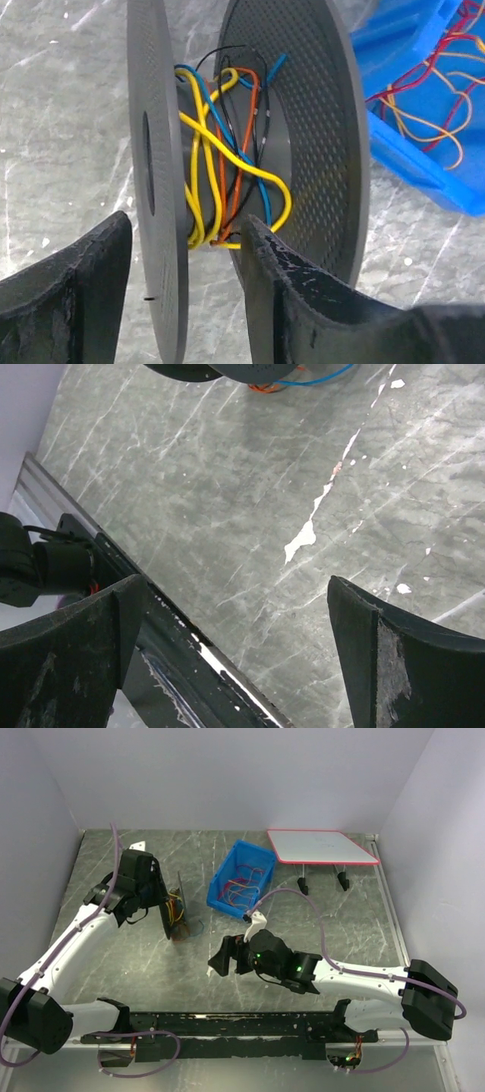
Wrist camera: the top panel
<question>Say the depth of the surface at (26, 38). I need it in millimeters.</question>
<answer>282 mm</answer>
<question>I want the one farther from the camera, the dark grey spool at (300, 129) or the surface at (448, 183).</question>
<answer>the surface at (448, 183)</answer>
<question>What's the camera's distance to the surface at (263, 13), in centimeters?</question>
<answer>21 cm</answer>
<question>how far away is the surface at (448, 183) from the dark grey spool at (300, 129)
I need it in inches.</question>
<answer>8 in</answer>
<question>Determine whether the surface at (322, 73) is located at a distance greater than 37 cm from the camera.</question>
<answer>no</answer>
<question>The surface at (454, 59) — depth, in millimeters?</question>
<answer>386 mm</answer>
